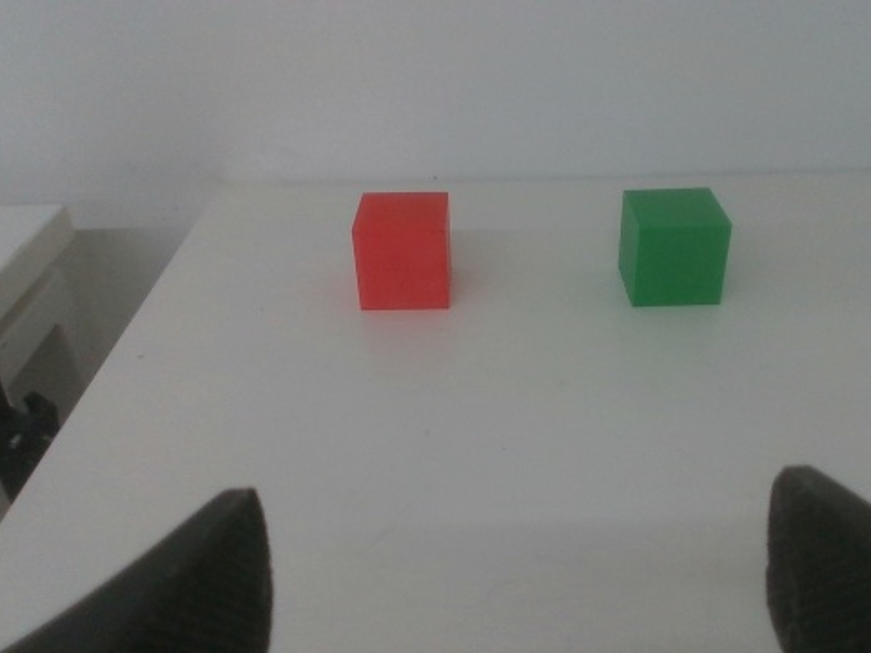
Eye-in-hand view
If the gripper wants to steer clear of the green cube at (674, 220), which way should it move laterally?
Left.

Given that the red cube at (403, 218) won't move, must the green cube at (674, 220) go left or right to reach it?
Left.

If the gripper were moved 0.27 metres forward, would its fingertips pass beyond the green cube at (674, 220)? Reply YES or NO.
NO.

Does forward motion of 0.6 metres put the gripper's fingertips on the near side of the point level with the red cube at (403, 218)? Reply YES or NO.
NO.

